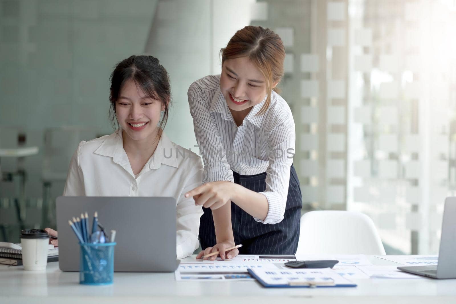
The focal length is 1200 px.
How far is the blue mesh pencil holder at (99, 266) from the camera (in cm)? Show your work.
Opposite edges: (97, 243), (97, 285)
Real size across the view ≈ 10.9 cm
Apparent size = 285 − 243 = 42 px
Depth = focal length × real size ÷ apparent size = 1200 × 10.9 ÷ 42 = 311.4 cm
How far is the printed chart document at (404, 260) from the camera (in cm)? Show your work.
Opposite edges: (377, 256), (438, 257)
Real size across the view ≈ 18.4 cm
Apparent size = √((438 − 377)² + (257 − 256)²) = 61 px
Depth = focal length × real size ÷ apparent size = 1200 × 18.4 ÷ 61 = 362.0 cm
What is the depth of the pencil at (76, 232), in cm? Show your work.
Opposite edges: (70, 220), (83, 243)
Real size across the view ≈ 7.1 cm
Apparent size = √((83 − 70)² + (243 − 220)²) = 26 px
Depth = focal length × real size ÷ apparent size = 1200 × 7.1 ÷ 26 = 327.7 cm
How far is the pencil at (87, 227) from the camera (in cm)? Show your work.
Opposite edges: (86, 212), (88, 242)
Real size across the view ≈ 7.9 cm
Apparent size = √((88 − 86)² + (242 − 212)²) = 30 px
Depth = focal length × real size ÷ apparent size = 1200 × 7.9 ÷ 30 = 316.0 cm
